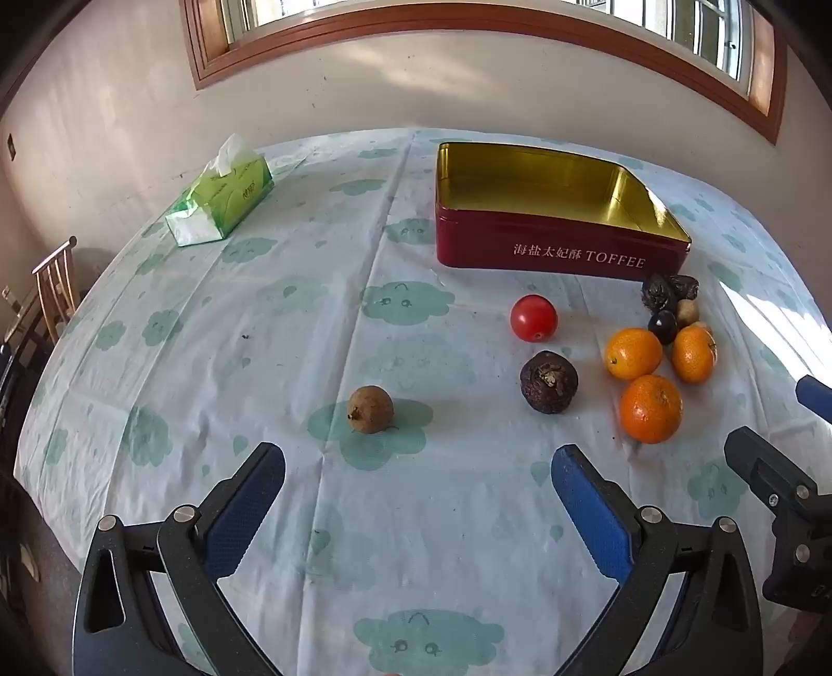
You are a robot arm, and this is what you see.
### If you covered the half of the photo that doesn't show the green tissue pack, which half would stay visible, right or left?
left

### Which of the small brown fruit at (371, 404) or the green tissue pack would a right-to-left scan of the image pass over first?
the small brown fruit

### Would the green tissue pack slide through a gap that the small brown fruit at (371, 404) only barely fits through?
no

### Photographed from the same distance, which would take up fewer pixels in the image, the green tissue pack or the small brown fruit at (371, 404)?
the small brown fruit

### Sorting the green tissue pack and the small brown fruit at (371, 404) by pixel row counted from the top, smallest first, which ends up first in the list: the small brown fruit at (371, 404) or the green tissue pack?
the green tissue pack

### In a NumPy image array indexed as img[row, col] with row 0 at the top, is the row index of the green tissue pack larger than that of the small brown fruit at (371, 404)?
no

